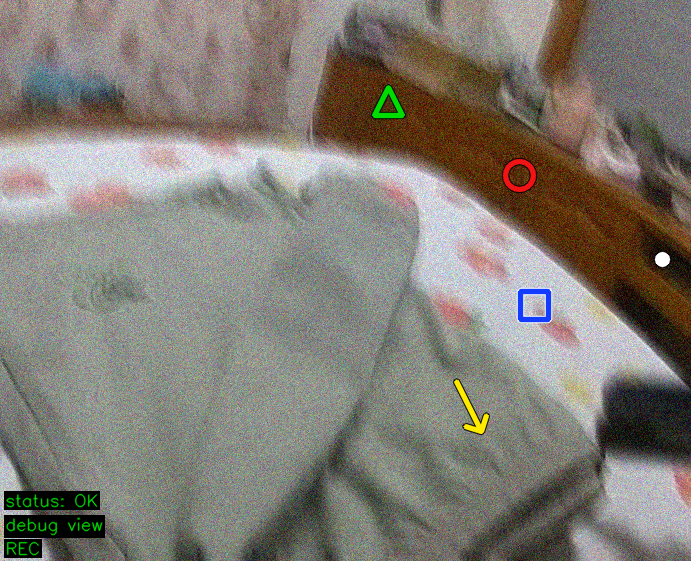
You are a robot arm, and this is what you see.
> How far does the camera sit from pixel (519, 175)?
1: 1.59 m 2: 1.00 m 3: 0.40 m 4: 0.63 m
1
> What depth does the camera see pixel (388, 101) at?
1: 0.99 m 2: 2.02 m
2
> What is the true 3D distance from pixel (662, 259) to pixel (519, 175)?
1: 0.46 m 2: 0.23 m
1
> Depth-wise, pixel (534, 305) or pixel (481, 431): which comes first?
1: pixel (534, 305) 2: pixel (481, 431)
2
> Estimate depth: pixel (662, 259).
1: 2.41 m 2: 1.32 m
2
